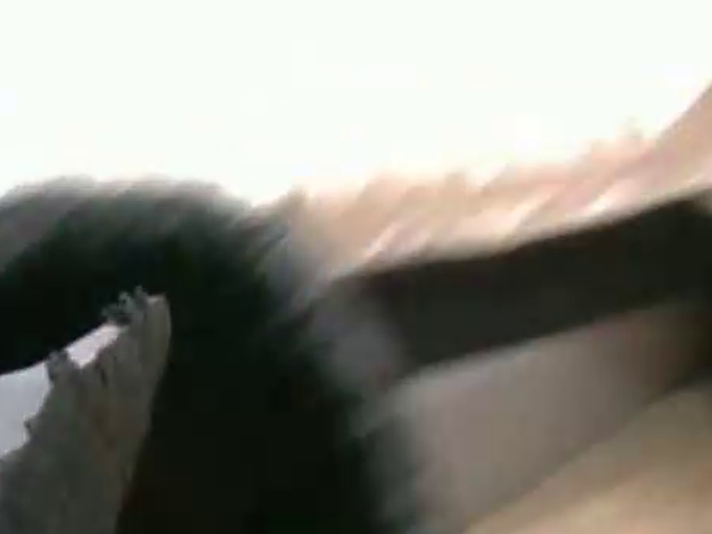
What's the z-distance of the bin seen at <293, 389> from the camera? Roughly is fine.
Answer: 264 mm
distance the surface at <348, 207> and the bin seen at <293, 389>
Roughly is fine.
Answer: 518 mm
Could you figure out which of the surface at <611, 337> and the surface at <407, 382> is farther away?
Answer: the surface at <611, 337>
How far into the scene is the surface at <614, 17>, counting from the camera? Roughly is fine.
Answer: 860 mm
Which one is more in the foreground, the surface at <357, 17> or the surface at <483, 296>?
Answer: the surface at <357, 17>
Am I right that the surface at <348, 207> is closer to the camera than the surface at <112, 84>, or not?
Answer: no
